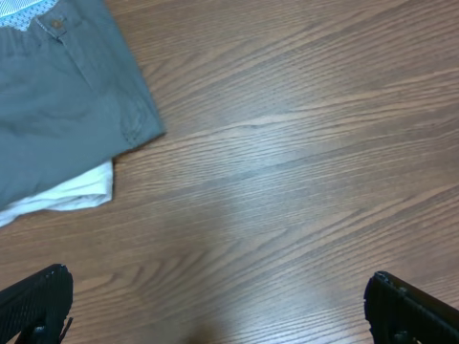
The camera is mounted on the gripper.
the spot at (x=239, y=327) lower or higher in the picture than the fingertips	lower
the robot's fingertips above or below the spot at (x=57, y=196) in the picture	below
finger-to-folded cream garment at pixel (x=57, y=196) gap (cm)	36.9
